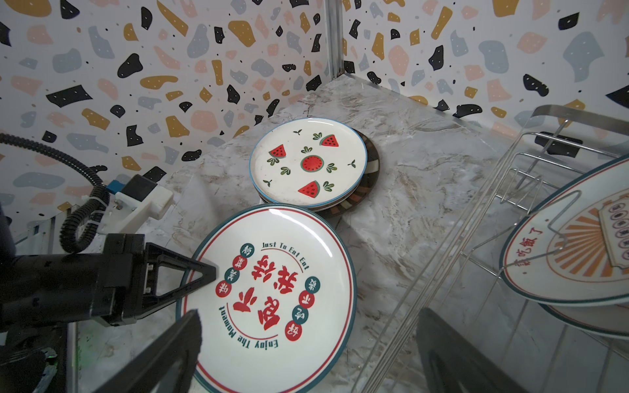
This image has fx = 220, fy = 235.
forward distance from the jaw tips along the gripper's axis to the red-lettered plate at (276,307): 5 in.
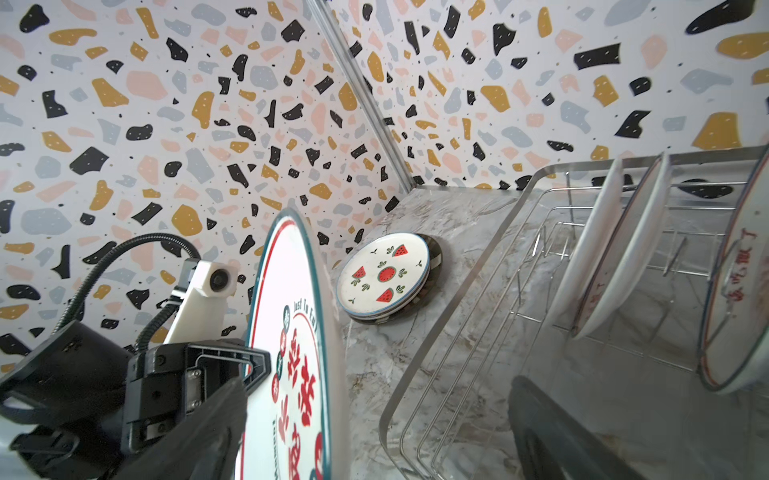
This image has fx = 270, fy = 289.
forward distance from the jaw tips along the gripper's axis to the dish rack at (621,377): 5 in.
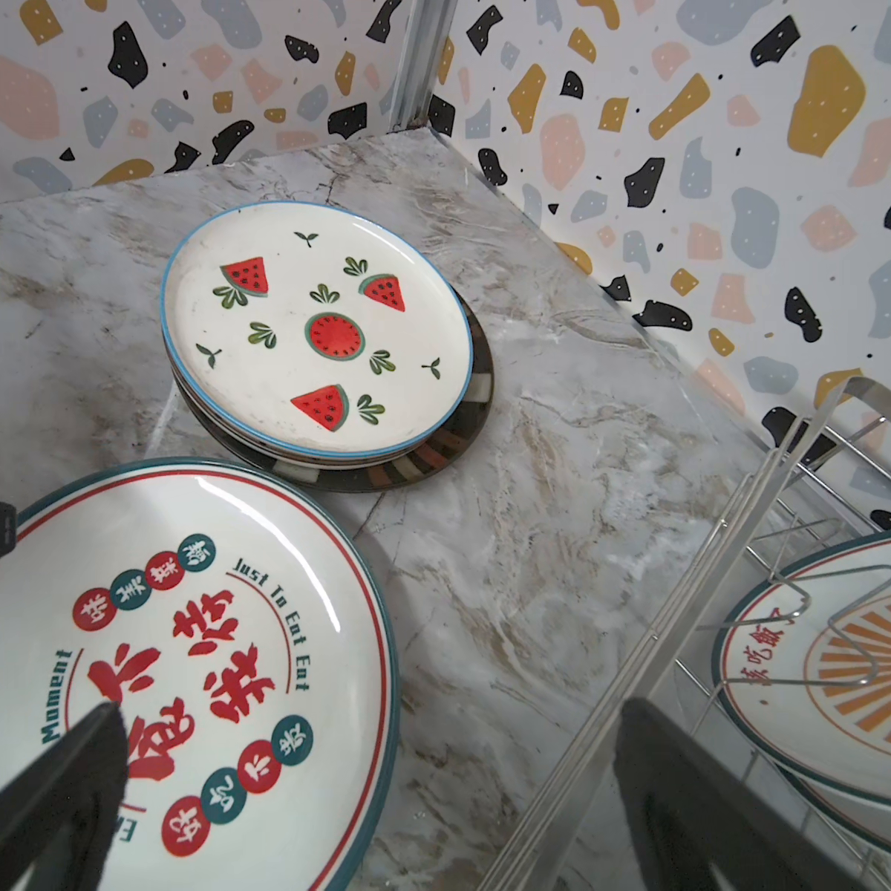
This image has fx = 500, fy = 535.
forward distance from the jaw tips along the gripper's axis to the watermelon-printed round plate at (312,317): 11 in.
